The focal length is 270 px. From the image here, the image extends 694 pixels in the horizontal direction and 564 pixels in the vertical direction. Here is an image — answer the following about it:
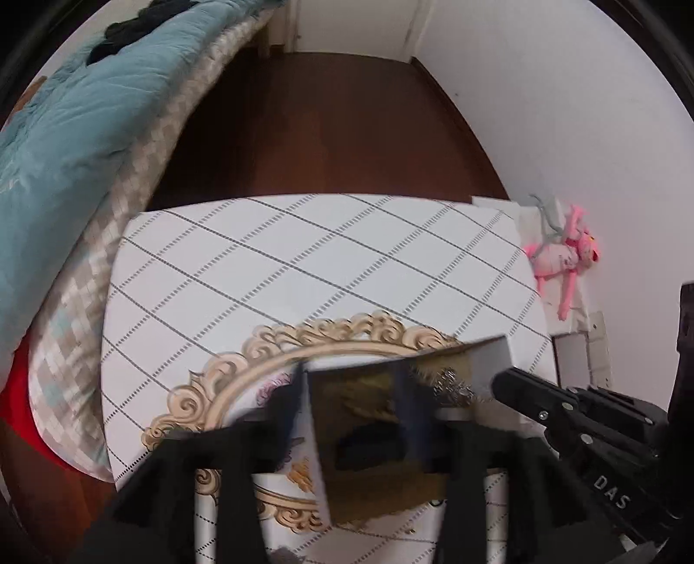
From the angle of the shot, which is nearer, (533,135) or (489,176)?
(533,135)

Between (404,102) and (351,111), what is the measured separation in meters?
0.360

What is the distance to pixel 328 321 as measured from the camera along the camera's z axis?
25.3cm

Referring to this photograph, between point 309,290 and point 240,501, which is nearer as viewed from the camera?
point 240,501

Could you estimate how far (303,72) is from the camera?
3.782ft

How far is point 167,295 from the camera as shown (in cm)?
23.3

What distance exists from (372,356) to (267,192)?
2.520 ft

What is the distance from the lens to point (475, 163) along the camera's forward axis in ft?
3.449

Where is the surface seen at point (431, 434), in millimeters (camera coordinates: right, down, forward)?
(28, 47, 78)

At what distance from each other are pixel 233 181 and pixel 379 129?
676mm

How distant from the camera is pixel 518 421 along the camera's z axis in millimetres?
176

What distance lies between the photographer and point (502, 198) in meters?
0.922

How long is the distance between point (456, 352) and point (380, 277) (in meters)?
0.111

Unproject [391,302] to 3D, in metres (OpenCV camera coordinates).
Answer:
(0.043, 0.008, 0.269)

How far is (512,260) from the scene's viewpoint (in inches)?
12.50

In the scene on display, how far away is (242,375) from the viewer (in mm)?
223

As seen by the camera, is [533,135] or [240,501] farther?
[533,135]

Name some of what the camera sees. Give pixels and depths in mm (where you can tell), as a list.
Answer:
- table (303,260): 269 mm
- teal quilt (77,130)
- pink plush toy (564,256): 557 mm
- box (490,360): 222 mm
